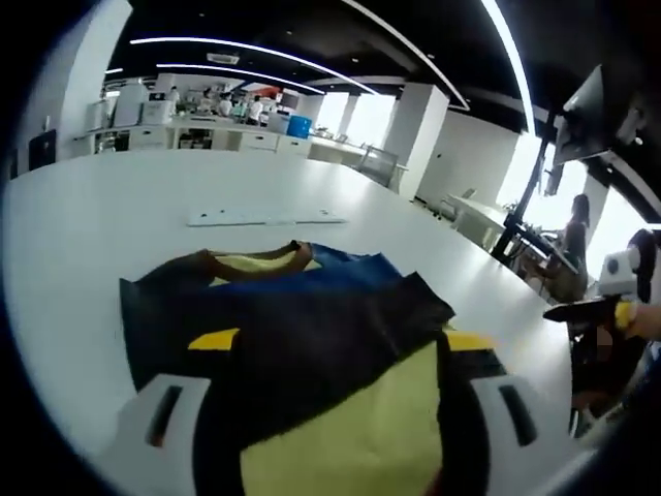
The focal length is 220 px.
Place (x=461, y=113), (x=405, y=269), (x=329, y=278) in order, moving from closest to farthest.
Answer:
(x=329, y=278), (x=405, y=269), (x=461, y=113)

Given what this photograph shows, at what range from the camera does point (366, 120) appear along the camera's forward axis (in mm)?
5427

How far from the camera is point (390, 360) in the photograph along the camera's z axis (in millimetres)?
172

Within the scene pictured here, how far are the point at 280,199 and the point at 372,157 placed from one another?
2.677m

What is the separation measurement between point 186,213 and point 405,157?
4.347m

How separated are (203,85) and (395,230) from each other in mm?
7171

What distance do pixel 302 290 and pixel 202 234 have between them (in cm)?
16.3

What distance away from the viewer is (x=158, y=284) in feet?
0.504

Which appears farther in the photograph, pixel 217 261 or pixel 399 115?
pixel 399 115

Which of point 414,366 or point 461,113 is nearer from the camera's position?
point 414,366

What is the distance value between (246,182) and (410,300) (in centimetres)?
43.2

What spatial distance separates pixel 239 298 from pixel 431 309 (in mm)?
211

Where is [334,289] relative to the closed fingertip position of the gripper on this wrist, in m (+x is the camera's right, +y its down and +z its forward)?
(-0.003, 0.002, 0.112)

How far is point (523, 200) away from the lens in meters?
0.633

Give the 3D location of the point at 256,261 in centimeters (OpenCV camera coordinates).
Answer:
(-9.4, 2.3, 23.5)

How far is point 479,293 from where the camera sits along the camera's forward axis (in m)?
0.339

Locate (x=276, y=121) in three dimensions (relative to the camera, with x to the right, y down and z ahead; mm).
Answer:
(-814, -1564, 2436)

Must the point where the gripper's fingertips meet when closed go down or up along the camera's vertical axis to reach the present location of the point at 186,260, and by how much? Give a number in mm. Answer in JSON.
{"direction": "up", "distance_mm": 30}

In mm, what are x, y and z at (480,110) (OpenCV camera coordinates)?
(3270, -3042, 3532)

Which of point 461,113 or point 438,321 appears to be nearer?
point 438,321

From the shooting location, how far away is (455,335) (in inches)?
3.54

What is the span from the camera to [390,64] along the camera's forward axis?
3268 millimetres

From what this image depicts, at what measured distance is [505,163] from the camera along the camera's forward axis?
3.431 m

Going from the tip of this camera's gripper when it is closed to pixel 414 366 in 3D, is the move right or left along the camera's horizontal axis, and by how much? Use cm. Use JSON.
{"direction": "right", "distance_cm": 7.4}

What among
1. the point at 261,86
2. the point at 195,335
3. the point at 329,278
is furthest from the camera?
the point at 261,86

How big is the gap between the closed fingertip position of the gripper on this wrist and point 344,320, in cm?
8.1

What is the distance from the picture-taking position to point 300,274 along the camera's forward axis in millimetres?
244
